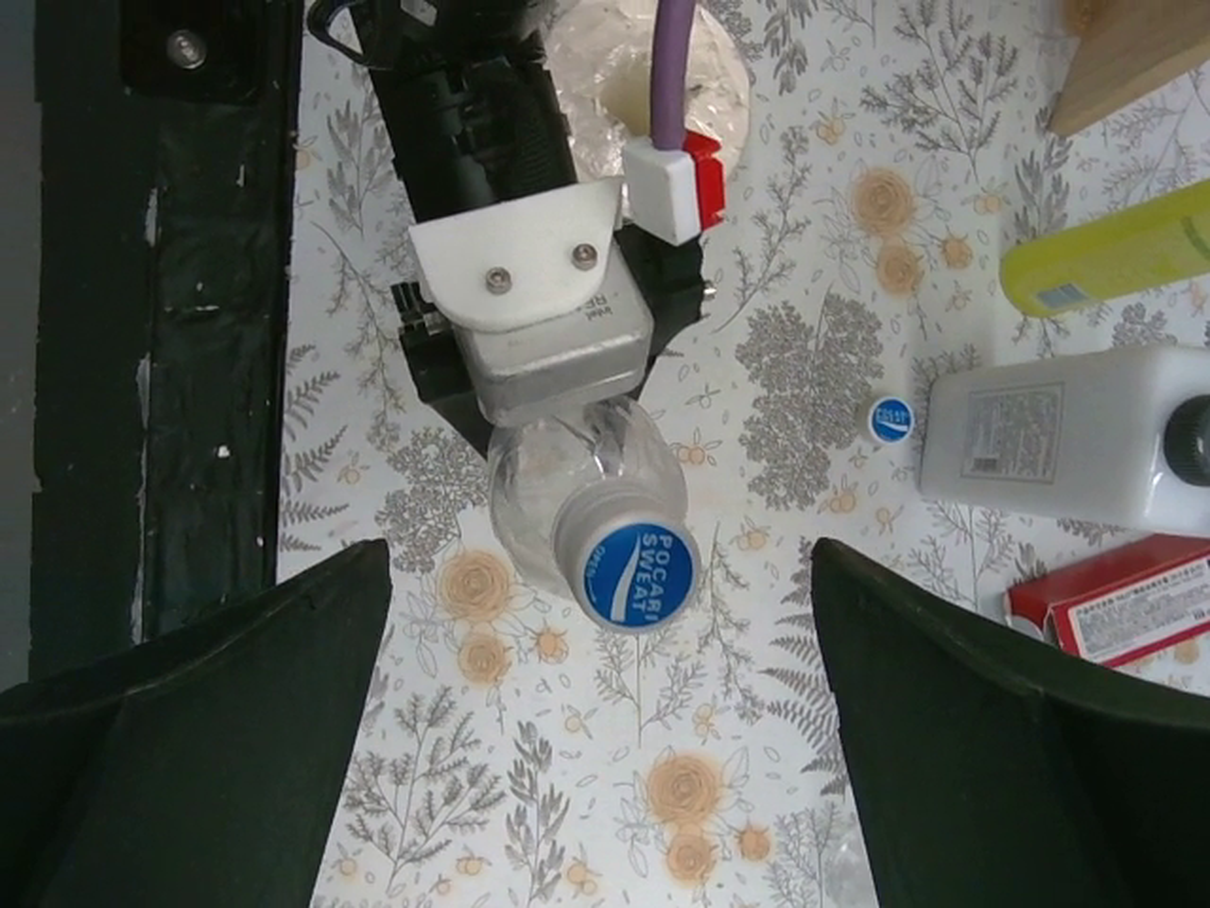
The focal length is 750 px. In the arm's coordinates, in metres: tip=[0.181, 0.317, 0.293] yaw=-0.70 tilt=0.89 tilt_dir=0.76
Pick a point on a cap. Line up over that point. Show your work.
Cap: pixel (628, 558)
Spot straight below the gripper: (592, 550)
Offset right in the picture: about 0.008 m
Offset up in the picture: about -0.001 m
Picture right, in the arm's axes = (cos(yaw), sin(yaw)) = (cos(-0.70), sin(-0.70)) = (0.765, -0.644)
Picture up, in the arm's axes = (-sin(yaw), cos(yaw)) = (0.644, 0.765)
Move = offset right * picture right + offset up * picture up = 0.008 * (0.765, -0.644) + (-0.001) * (0.644, 0.765) = (0.005, -0.006) m
New position = tip + move = (0.181, 0.317) + (0.005, -0.006) = (0.186, 0.311) m
Length of the move = sqrt(0.005^2 + (-0.006)^2) = 0.008 m
Lined up before moving (within 0.02 m)? 0.008 < 0.02, so yes
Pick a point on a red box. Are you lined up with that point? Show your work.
Red box: pixel (1127, 604)
Spot straight below the gripper: (592, 550)
Offset right in the picture: about 0.333 m
Offset up in the picture: about -0.060 m
Picture right, in the arm's axes = (cos(yaw), sin(yaw)) = (cos(-0.70), sin(-0.70)) = (0.765, -0.644)
Picture up, in the arm's axes = (-sin(yaw), cos(yaw)) = (0.644, 0.765)
Move = offset right * picture right + offset up * picture up = 0.333 * (0.765, -0.644) + (-0.060) * (0.644, 0.765) = (0.216, -0.260) m
New position = tip + move = (0.181, 0.317) + (0.216, -0.260) = (0.397, 0.057) m
Length of the move = sqrt(0.216^2 + (-0.260)^2) = 0.338 m
Lined up (within 0.02 m)? 0.338 >= 0.02, so no
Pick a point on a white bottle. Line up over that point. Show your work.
White bottle: pixel (1093, 436)
Spot straight below the gripper: (592, 550)
Offset right in the picture: about 0.227 m
Offset up in the picture: about 0.032 m
Picture right, in the arm's axes = (cos(yaw), sin(yaw)) = (cos(-0.70), sin(-0.70)) = (0.765, -0.644)
Picture up, in the arm's axes = (-sin(yaw), cos(yaw)) = (0.644, 0.765)
Move = offset right * picture right + offset up * picture up = 0.227 * (0.765, -0.644) + 0.032 * (0.644, 0.765) = (0.194, -0.122) m
New position = tip + move = (0.181, 0.317) + (0.194, -0.122) = (0.375, 0.195) m
Length of the move = sqrt(0.194^2 + (-0.122)^2) = 0.229 m
Lined up before moving (within 0.02 m)? 0.229 >= 0.02, so no
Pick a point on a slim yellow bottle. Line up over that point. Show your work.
Slim yellow bottle: pixel (1154, 244)
Spot straight below the gripper: (592, 550)
Offset right in the picture: about 0.282 m
Offset up in the picture: about 0.123 m
Picture right, in the arm's axes = (cos(yaw), sin(yaw)) = (cos(-0.70), sin(-0.70)) = (0.765, -0.644)
Picture up, in the arm's axes = (-sin(yaw), cos(yaw)) = (0.644, 0.765)
Move = offset right * picture right + offset up * picture up = 0.282 * (0.765, -0.644) + 0.123 * (0.644, 0.765) = (0.295, -0.088) m
New position = tip + move = (0.181, 0.317) + (0.295, -0.088) = (0.476, 0.229) m
Length of the move = sqrt(0.295^2 + (-0.088)^2) = 0.308 m
Lined up before moving (within 0.02 m)? 0.308 >= 0.02, so no
